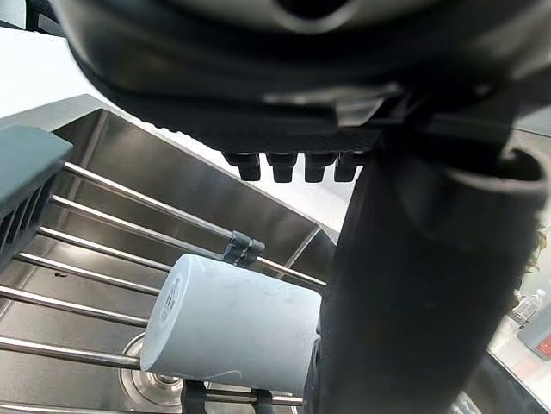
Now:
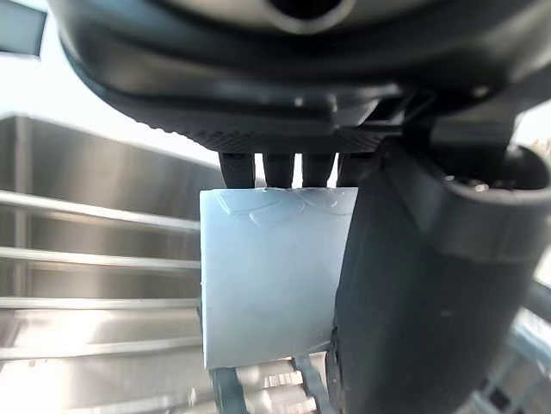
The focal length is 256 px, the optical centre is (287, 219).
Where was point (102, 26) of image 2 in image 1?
on the gripper
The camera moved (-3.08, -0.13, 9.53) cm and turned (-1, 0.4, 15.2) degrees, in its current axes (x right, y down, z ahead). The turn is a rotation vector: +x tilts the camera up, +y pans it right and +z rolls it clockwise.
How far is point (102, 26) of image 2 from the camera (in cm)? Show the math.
Same point in image 1: it moves with the camera, so can't triangulate
Depth by eye ≈ 3.8 cm
